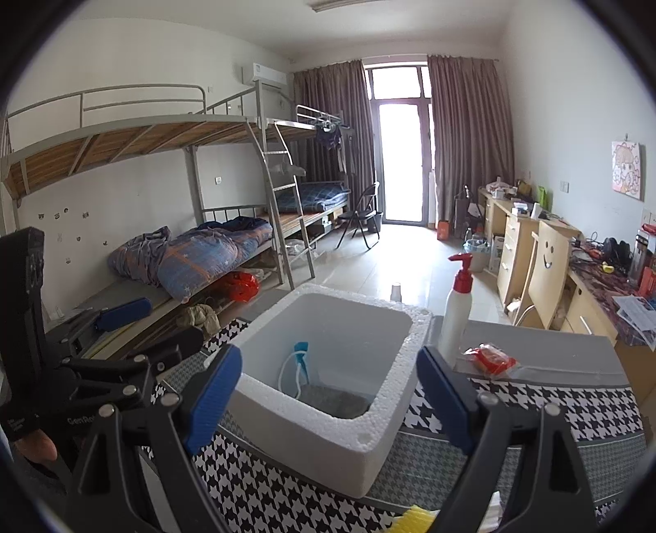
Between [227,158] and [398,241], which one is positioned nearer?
[227,158]

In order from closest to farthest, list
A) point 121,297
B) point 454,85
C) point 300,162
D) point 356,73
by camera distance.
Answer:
point 121,297 → point 454,85 → point 356,73 → point 300,162

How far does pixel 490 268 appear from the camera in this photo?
2132 mm

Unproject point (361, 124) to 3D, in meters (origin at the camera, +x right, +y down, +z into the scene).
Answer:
(0.481, -2.259, 3.155)

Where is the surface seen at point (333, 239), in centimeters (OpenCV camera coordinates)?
(6.2, -52.7, 329.5)

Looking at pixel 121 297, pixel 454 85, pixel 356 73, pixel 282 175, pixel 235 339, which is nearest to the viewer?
pixel 235 339

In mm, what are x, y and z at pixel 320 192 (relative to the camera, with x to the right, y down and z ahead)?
(-118, -1215, 3387)

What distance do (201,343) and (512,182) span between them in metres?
3.859

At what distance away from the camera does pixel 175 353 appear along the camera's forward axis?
116 millimetres

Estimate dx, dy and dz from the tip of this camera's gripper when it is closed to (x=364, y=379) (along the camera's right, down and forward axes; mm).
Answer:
(46, 95, 181)

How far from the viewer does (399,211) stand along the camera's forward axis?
12.184 ft

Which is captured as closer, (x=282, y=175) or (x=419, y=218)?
(x=282, y=175)

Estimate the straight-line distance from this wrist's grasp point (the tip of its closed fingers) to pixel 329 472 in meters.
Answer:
0.144

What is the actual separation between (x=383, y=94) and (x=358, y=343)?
3989 millimetres

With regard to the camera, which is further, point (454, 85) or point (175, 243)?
point (454, 85)

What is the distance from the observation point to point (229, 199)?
9.005ft

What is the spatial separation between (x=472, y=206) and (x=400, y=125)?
5.339 ft

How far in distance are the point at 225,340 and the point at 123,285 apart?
1.676 meters

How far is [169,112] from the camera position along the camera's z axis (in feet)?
5.620

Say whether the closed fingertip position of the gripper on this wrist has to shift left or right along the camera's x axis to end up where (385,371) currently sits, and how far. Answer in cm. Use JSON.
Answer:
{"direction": "right", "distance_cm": 7.0}

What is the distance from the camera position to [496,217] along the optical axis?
2019mm

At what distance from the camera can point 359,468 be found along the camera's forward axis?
142 millimetres

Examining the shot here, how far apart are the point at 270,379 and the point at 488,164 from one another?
372.5cm

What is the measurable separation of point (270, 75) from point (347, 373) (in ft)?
12.690

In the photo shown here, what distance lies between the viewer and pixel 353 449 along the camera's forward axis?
131 millimetres

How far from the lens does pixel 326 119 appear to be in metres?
2.711

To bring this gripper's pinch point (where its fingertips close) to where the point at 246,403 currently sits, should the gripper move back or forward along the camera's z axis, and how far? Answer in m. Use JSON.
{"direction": "forward", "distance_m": 0.055}
